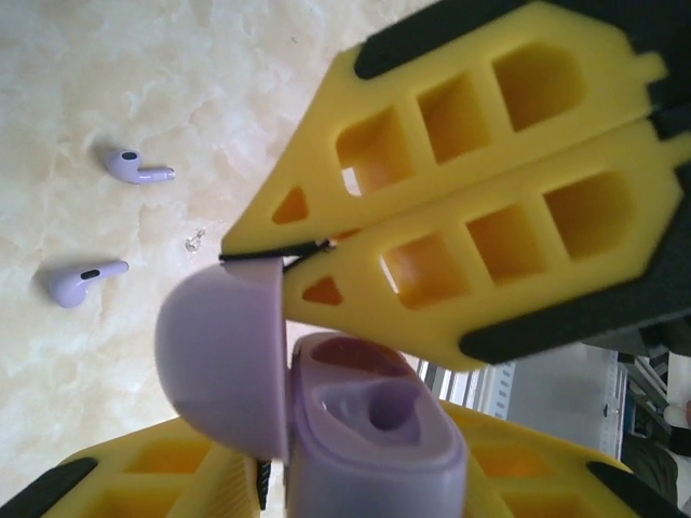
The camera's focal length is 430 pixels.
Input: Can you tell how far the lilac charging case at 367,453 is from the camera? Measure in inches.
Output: 1.9
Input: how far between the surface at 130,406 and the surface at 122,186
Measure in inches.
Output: 4.1
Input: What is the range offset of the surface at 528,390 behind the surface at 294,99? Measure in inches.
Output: 8.6
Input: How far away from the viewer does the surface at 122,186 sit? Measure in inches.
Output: 7.9
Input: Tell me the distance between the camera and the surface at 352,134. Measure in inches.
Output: 2.5
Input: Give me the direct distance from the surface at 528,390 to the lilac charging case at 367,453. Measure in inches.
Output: 20.2
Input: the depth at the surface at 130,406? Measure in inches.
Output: 7.9
